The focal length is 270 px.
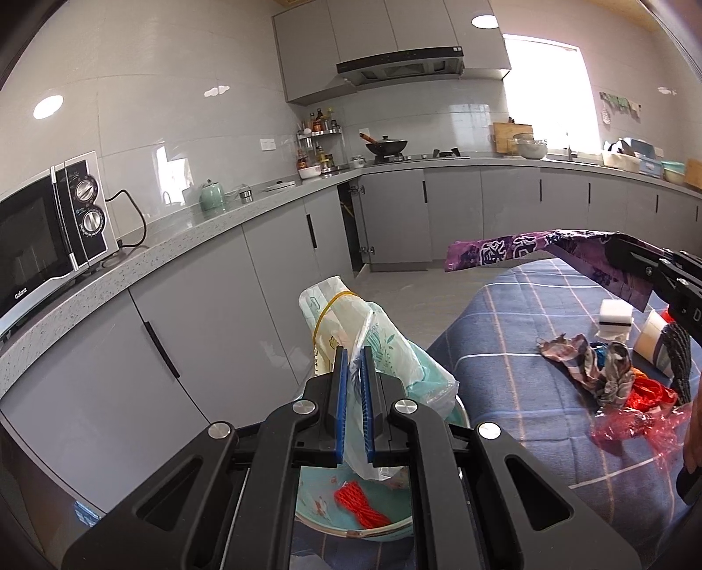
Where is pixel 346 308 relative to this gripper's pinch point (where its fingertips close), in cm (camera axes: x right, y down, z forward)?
(-0.3, -2.3, 3.2)

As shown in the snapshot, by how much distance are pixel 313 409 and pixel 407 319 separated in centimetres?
139.1

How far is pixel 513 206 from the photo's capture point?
4.920ft

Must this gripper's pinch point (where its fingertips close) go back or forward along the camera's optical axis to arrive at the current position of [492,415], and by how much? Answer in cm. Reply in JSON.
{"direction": "forward", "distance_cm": 8.6}

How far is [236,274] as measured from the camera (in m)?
0.70

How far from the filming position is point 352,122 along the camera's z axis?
2.03 m

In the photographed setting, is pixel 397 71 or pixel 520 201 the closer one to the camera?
pixel 520 201

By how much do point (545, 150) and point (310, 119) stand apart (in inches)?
74.68

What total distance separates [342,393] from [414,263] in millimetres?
1902

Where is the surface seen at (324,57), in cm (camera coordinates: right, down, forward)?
(-21.1, -178.7, 151.6)

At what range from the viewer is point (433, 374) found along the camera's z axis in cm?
11.9

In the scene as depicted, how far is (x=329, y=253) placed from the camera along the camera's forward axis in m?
1.28

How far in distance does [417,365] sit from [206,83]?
1.71 m

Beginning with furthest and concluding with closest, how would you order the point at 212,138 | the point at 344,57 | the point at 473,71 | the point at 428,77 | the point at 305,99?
1. the point at 305,99
2. the point at 428,77
3. the point at 344,57
4. the point at 473,71
5. the point at 212,138

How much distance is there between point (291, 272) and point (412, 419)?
3.066 ft

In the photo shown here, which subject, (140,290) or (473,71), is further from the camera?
(473,71)

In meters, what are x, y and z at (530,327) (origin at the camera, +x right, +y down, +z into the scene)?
(0.253, 0.056, 0.320)

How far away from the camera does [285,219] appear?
0.93 meters

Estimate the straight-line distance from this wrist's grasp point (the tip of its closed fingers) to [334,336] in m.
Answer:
0.03

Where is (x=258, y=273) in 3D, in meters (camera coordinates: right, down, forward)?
(-0.283, -0.043, 0.790)

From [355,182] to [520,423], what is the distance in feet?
5.83

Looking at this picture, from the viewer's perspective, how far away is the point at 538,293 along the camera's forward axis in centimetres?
38.6

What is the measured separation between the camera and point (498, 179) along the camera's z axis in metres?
1.45

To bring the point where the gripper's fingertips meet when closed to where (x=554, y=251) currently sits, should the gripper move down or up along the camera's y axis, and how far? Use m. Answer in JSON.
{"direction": "up", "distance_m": 0.062}

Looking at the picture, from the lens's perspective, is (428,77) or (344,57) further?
(428,77)

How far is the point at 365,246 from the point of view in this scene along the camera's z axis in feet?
6.43

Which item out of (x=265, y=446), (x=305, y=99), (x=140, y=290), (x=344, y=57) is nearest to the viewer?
(x=265, y=446)
